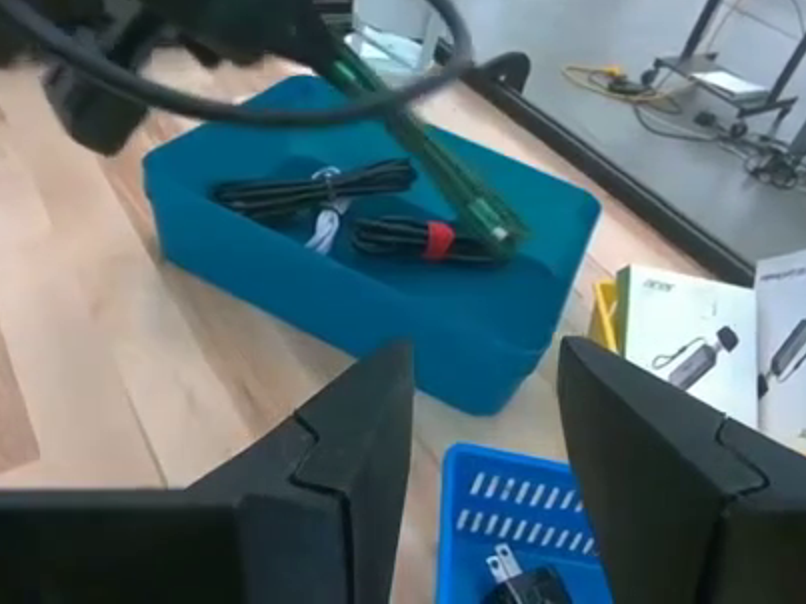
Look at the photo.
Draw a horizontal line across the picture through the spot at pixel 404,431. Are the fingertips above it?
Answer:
Yes.
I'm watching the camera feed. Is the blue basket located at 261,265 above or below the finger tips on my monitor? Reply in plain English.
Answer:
In the frame, the blue basket located at 261,265 is above the finger tips.
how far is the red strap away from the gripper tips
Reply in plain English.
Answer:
From the fingertips, the distance to the red strap comes to 0.34 m.
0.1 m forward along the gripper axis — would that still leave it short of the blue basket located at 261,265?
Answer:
yes
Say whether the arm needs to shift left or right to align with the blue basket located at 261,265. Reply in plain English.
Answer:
Horizontally, the blue basket located at 261,265 is offset from the gripper to the left.
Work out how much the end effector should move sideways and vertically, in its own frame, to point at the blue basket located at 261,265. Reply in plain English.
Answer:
Aligning the claw with the blue basket located at 261,265 in the gripper frame takes 0.10 m to the left and 0.08 m down.
